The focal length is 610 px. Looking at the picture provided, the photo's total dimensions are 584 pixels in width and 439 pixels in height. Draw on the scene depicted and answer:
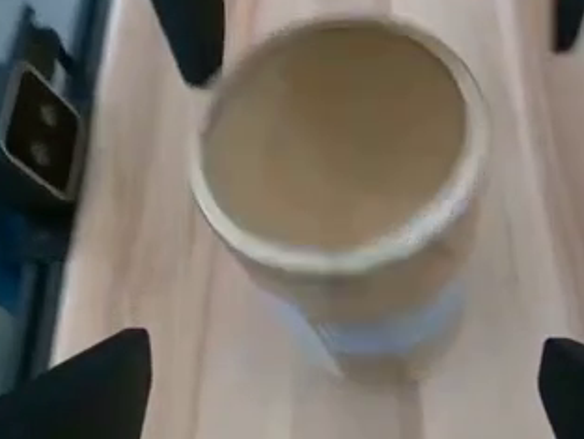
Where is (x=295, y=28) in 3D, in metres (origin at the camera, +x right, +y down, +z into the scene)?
(0.001, -0.041, 0.132)

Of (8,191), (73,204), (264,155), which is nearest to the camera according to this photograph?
(264,155)

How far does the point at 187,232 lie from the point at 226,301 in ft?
0.12

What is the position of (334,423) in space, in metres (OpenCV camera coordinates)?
(0.014, 0.069, 0.201)

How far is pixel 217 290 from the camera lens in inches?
9.16

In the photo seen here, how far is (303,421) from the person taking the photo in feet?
0.67

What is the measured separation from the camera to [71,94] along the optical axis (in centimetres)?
29.4

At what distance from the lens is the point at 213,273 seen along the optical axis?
0.775 ft

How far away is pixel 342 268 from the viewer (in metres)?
0.10

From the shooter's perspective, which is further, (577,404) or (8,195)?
(8,195)

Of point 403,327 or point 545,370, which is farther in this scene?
point 403,327

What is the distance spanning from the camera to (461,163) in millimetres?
111

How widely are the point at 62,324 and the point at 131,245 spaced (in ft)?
0.14

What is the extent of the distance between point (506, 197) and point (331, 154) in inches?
4.70

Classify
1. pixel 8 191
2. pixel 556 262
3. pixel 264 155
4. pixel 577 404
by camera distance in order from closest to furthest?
pixel 577 404 < pixel 264 155 < pixel 556 262 < pixel 8 191

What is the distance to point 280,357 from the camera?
0.708 feet

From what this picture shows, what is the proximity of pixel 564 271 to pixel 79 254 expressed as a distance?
18.9 cm

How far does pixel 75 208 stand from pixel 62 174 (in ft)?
0.06

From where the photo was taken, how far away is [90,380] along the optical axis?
0.267ft

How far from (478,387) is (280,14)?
19.0 centimetres

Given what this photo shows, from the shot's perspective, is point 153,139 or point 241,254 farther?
point 153,139

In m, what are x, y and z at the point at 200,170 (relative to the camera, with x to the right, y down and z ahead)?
(-0.018, -0.009, 0.120)

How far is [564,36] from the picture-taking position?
112mm
